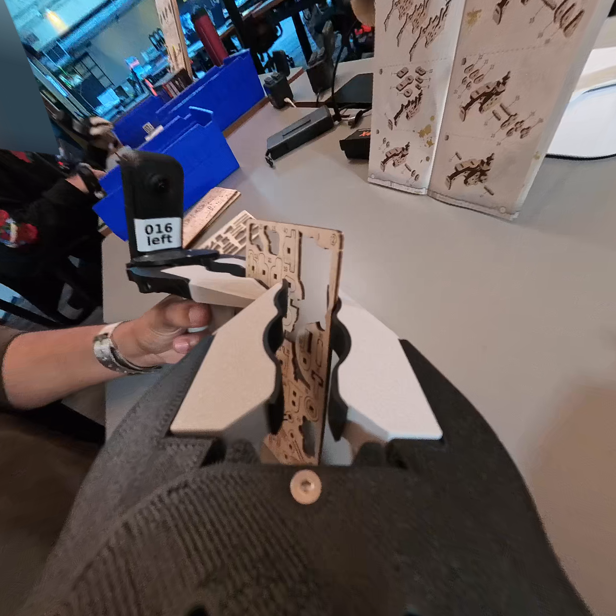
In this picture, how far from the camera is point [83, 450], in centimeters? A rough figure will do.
around 31cm
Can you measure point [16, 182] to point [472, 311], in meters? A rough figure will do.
around 1.23m
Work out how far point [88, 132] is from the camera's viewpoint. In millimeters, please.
around 770mm
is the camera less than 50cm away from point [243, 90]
no
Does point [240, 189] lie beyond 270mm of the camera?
yes
